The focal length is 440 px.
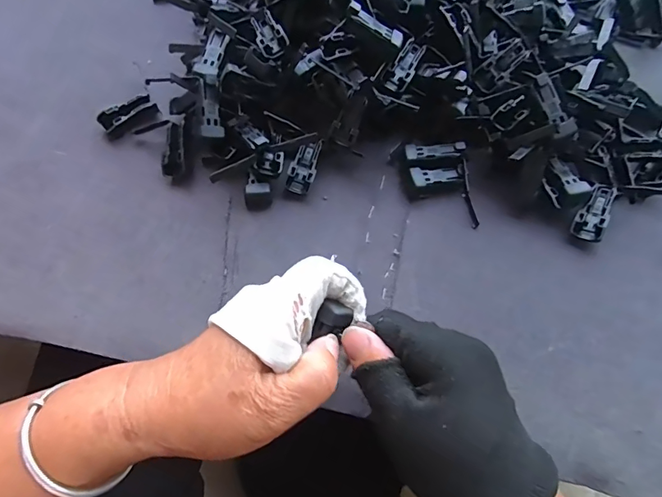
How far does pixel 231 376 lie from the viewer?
194mm

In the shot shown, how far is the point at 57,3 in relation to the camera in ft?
1.406

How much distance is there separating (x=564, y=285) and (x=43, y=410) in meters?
0.331

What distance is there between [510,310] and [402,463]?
0.499 ft

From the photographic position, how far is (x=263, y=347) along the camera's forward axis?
20.0cm

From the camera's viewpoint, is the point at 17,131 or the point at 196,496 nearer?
the point at 17,131

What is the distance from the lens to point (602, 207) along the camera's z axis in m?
0.338

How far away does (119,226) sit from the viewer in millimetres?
324

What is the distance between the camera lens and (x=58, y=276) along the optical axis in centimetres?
30.4

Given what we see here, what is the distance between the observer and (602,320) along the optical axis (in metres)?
0.312

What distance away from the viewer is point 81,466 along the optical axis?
197 mm

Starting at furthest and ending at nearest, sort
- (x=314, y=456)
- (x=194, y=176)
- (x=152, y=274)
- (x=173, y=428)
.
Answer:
1. (x=314, y=456)
2. (x=194, y=176)
3. (x=152, y=274)
4. (x=173, y=428)

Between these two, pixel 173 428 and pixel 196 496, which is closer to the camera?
pixel 173 428

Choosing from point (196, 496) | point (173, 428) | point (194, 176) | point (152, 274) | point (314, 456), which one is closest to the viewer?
point (173, 428)

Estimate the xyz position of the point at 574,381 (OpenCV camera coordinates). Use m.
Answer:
(0.158, 0.086, 0.291)

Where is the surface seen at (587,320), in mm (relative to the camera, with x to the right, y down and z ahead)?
(177, 50, 311)

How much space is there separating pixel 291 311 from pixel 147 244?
162 millimetres

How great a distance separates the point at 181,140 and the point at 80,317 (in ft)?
0.488

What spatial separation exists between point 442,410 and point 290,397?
0.225ft

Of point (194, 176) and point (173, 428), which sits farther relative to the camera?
point (194, 176)

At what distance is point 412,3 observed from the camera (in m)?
0.339

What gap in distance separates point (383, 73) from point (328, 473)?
1.618 feet

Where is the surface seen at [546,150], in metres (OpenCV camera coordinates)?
(0.154, -0.070, 0.321)
